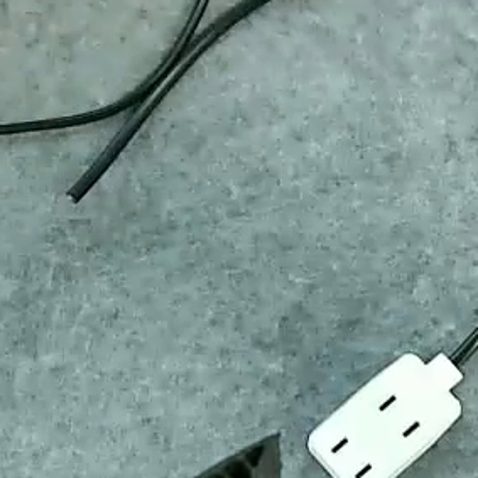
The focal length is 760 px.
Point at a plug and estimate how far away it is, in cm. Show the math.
Pixel: (401, 414)
Endpoints: (332, 475), (453, 364)
Span in the image = sqrt((453 - 332)**2 + (475 - 364)**2) = 164 px
Actual span ~ 5.6 cm
Distance = focal length * actual span / span in the image = 760 * 5.6 / 164 = 26.0 cm
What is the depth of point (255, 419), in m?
0.278
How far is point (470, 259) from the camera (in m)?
0.269
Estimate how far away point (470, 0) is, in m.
0.267
